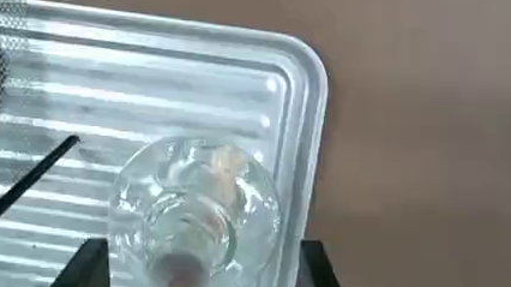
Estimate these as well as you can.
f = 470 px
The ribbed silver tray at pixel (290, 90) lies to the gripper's right.
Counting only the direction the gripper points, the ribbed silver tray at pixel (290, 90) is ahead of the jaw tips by 0.095m.
